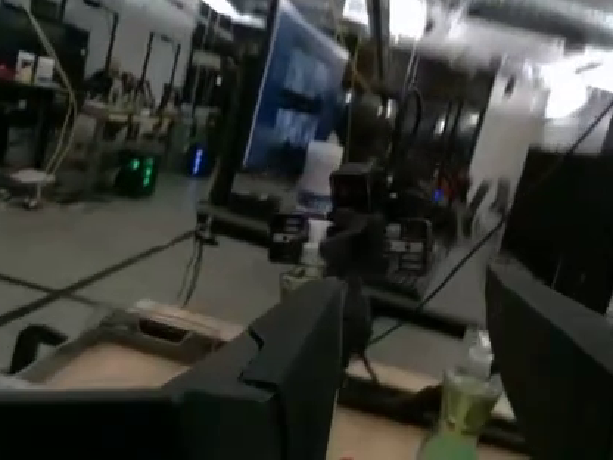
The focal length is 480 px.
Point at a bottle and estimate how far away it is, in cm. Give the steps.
Pixel: (470, 384)
Endpoints: (443, 392), (493, 409)
Apparent size = √((493 - 443)² + (409 - 392)²) = 53 px
Actual size ≈ 5.6 cm
Depth = focal length × actual size / apparent size = 480 × 5.6 / 53 = 50.7 cm
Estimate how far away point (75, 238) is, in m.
3.606
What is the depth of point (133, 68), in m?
5.011
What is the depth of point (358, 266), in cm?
47.6
